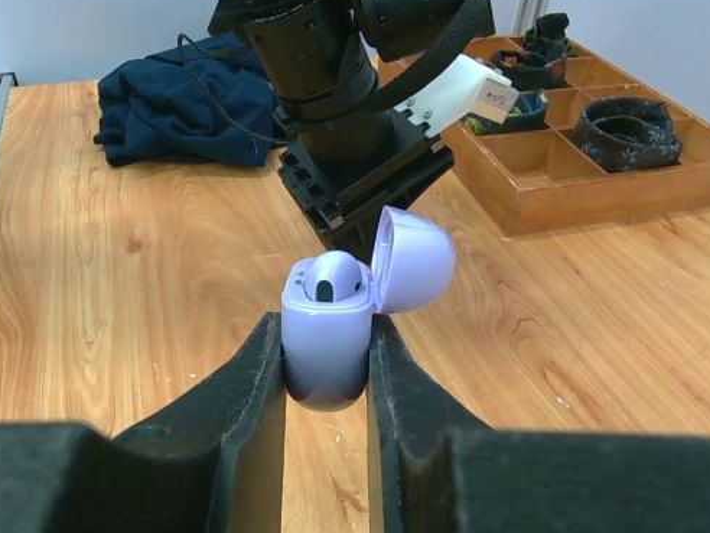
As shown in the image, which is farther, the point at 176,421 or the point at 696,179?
the point at 696,179

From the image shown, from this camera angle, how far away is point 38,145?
0.55 meters

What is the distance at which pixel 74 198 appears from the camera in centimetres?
48.5

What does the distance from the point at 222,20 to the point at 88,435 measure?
0.27m

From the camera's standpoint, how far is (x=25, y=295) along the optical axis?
39.3 cm

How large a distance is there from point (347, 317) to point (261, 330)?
1.02 inches

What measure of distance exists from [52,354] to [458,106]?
0.977ft

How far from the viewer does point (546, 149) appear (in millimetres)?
542

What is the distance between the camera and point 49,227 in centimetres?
45.3

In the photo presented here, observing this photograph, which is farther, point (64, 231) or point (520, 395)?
point (64, 231)

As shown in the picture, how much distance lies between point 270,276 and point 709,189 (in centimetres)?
41.1

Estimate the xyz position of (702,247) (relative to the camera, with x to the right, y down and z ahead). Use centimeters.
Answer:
(30.2, -1.6, 48.4)

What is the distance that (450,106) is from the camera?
0.34 meters

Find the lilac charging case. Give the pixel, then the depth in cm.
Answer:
[326, 350], 11.7 cm

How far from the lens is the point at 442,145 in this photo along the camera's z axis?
0.35 m

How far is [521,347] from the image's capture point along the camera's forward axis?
0.38 meters

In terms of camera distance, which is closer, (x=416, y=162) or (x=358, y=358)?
(x=358, y=358)

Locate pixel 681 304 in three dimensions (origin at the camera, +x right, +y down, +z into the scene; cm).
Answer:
(25.0, 2.9, 42.7)
